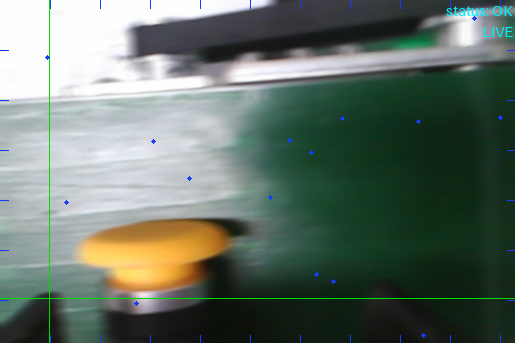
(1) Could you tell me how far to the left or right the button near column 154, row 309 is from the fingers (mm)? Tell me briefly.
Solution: About 18 mm left.
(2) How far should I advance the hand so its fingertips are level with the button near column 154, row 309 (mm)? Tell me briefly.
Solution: 21 mm from the fingertips.
